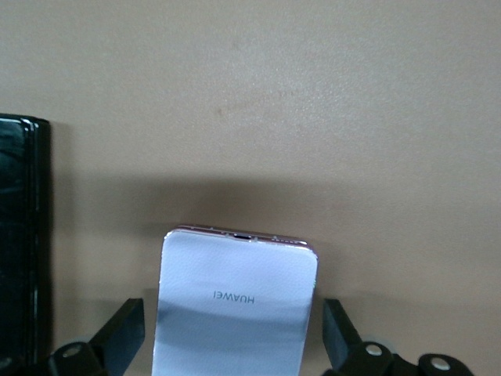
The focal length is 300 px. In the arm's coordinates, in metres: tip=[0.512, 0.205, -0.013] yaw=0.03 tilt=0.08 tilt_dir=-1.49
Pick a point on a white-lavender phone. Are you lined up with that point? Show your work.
White-lavender phone: at (235, 309)
Going straight down, the gripper lands at: (233, 306)
Offset right in the picture ≈ 0.002 m
Offset up in the picture ≈ 0.008 m
Picture right, in the arm's axes = (cos(yaw), sin(yaw)) = (cos(0.03), sin(0.03)) = (1.000, 0.030)
Picture up, in the arm's axes = (-sin(yaw), cos(yaw)) = (-0.030, 1.000)
Move = offset right × picture right + offset up × picture up = 0.002 × (1.000, 0.030) + 0.008 × (-0.030, 1.000) = (0.002, 0.008) m
Goal = tip + move = (0.512, 0.205) + (0.002, 0.008) = (0.514, 0.213) m
Length of the move = √(0.002² + 0.008²) = 0.008 m
Lined up (within 0.02 m)? 0.008 < 0.02, so yes
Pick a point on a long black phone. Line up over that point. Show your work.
Long black phone: at (20, 235)
Going straight down, the gripper lands at: (233, 306)
Offset right in the picture ≈ -0.101 m
Offset up in the picture ≈ 0.046 m
Picture right, in the arm's axes = (cos(yaw), sin(yaw)) = (cos(0.03), sin(0.03)) = (1.000, 0.030)
Picture up, in the arm's axes = (-sin(yaw), cos(yaw)) = (-0.030, 1.000)
Move = offset right × picture right + offset up × picture up = -0.101 × (1.000, 0.030) + 0.046 × (-0.030, 1.000) = (-0.102, 0.043) m
Goal = tip + move = (0.512, 0.205) + (-0.102, 0.043) = (0.410, 0.248) m
Length of the move = √((-0.102)² + 0.043²) = 0.111 m
Lined up to begin with (within 0.02 m)? 0.111 ≥ 0.02, so no
